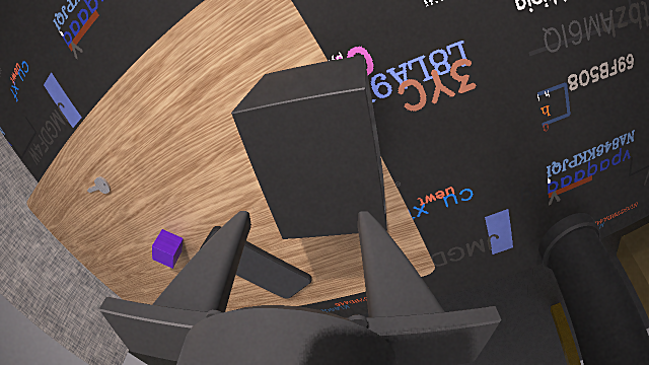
**Question:** To aim at the cube at [166, 248], must I shift up or down in what my camera sees? Tell me briefly.
**Answer:** Should be down.

**Question:** fingertips to the phone at [269, 271] under 6.3 inches? Write 1 for yes and 0 for no.
**Answer:** 0

**Question:** distance from fingertips to point [344, 300]? [inches] No need to be exact. Answer in a sentence.
**Answer:** The gap is 14 inches.

**Question:** Which is the shorter reach from the fingertips, the key at [100, 186] or the box at [314, 147]? Answer in a sentence.
**Answer:** The box, it's closer.

